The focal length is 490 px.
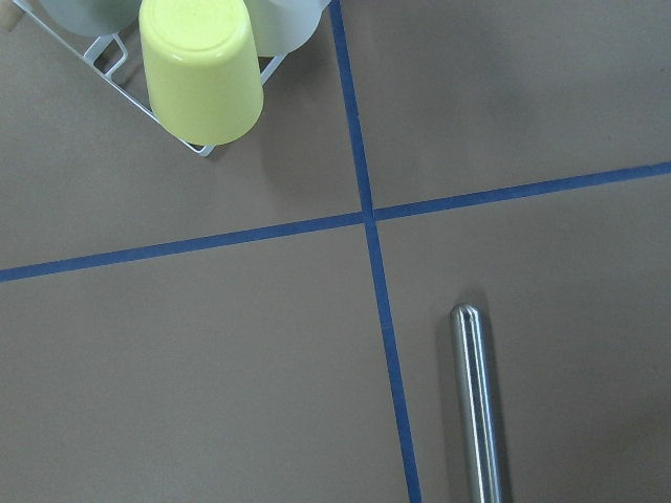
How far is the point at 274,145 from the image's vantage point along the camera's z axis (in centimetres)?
40.7

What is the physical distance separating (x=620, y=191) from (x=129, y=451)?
1.491 ft

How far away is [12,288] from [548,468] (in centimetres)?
46.7

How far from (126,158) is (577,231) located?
0.378m

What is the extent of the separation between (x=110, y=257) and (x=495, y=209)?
322mm

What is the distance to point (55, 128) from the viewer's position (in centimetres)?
41.5

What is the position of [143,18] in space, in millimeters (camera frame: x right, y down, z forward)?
(-99, -122, 250)

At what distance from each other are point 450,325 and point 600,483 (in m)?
0.172

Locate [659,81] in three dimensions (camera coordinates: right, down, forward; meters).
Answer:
(0.266, -0.142, 0.398)

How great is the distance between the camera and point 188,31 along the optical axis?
0.250 m

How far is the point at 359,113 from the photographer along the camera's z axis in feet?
1.332

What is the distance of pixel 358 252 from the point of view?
401mm

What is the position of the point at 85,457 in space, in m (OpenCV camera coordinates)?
(-0.208, 0.168, 0.403)

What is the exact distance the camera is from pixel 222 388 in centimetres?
40.1

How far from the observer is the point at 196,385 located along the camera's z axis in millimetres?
402

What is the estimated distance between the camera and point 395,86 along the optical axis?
40.6 centimetres

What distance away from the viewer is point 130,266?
408mm

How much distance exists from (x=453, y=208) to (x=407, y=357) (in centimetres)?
12.8
